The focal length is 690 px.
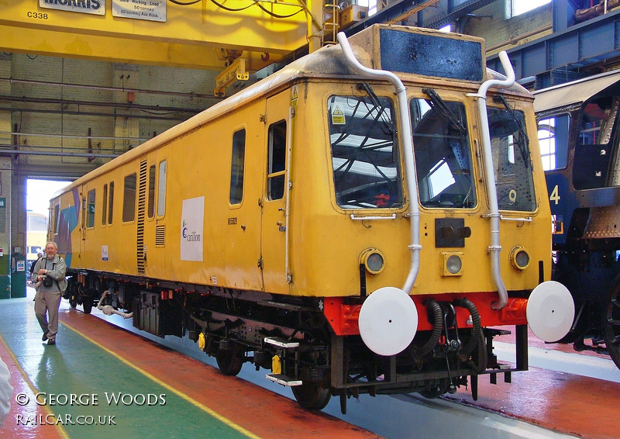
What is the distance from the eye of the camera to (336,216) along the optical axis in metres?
5.62

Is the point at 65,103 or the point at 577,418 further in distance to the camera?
the point at 65,103

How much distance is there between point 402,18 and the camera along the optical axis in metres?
16.8

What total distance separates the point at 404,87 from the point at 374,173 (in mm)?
798

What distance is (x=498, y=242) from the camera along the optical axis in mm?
6016

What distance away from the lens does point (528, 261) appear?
630cm

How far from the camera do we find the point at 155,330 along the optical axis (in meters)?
10.7

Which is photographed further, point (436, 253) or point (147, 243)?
point (147, 243)

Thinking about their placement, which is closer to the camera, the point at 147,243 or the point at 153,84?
the point at 147,243

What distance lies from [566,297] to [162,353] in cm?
655

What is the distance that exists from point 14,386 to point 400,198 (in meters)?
5.00

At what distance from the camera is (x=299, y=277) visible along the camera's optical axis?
568cm

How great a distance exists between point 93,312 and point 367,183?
14036 millimetres

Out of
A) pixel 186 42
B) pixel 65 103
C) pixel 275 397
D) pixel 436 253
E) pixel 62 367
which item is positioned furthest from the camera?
pixel 65 103

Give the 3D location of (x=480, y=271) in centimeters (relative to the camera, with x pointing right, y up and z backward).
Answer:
(150, -45, -604)

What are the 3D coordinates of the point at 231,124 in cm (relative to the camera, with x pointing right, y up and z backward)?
(-83, 100, -725)

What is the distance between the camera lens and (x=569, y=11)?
535 inches

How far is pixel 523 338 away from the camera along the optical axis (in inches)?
256

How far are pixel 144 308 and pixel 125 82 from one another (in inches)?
614

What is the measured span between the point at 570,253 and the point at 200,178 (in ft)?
15.0

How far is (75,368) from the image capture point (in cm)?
887

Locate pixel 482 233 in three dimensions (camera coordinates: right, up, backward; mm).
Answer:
(1522, -120, -6059)

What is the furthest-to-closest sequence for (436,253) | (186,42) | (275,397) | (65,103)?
(65,103)
(186,42)
(275,397)
(436,253)
